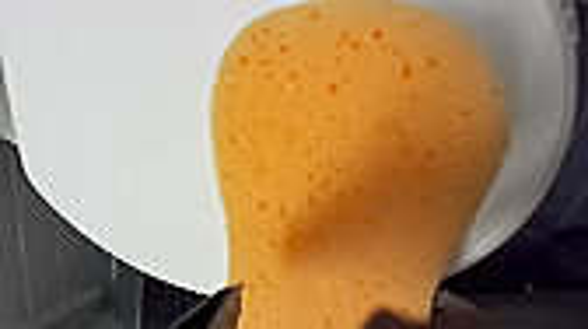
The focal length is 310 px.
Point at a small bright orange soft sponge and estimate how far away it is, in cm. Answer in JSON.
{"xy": [358, 127], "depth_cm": 11.1}
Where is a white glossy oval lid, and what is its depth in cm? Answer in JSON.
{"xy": [110, 61], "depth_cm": 24.7}
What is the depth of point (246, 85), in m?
0.124
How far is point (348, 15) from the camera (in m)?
0.101
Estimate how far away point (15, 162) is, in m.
0.601
